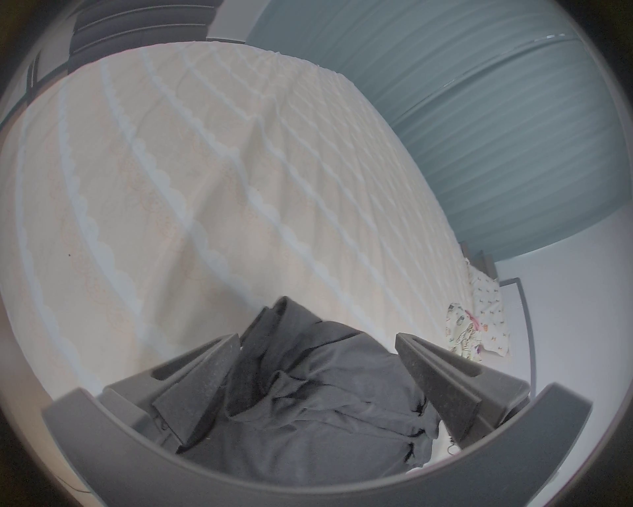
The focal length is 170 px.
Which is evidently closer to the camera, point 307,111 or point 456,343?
point 307,111

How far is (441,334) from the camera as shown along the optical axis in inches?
15.94

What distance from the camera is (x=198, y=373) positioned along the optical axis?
0.169 ft

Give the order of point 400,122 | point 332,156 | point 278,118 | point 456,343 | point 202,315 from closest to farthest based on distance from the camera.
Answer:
1. point 202,315
2. point 278,118
3. point 332,156
4. point 456,343
5. point 400,122

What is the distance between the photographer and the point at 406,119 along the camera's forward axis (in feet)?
3.17

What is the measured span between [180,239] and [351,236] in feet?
0.71

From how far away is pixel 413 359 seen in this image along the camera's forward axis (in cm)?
7.0

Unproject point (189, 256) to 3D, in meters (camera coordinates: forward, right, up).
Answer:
(0.116, -0.100, -0.002)

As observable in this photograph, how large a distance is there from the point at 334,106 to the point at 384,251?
0.45 m

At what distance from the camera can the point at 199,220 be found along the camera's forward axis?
0.402ft

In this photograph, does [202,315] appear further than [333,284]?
No

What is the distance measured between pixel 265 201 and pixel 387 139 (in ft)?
2.40

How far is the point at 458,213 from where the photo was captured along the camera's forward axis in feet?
4.01

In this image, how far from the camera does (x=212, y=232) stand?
135 mm

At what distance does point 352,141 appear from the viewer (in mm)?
380

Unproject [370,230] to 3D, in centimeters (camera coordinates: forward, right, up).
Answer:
(29.6, 9.7, 4.2)

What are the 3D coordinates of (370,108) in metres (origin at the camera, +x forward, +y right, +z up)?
(0.723, 0.296, 0.788)

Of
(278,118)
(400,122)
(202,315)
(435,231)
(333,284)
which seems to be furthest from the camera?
(400,122)

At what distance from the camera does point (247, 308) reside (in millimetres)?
141

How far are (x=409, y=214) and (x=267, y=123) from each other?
0.44 meters

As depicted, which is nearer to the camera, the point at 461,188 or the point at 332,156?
the point at 332,156

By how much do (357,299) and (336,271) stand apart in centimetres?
5.2

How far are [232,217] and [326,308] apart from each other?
141 mm
